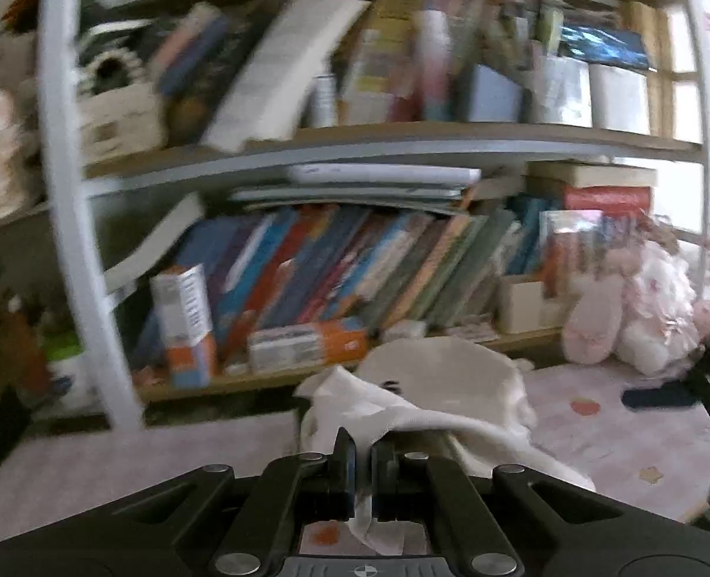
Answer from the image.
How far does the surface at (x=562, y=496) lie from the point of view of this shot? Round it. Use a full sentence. Measured from the camera, the surface at (x=562, y=496) is 7 centimeters away.
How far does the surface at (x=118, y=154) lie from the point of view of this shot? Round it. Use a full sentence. Measured from the camera, the surface at (x=118, y=154) is 45 centimeters away.
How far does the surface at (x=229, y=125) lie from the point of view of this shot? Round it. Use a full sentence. Measured from the camera, the surface at (x=229, y=125) is 44 centimeters away.
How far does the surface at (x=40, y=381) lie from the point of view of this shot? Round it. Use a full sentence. Measured from the camera, the surface at (x=40, y=381) is 50 centimeters away.
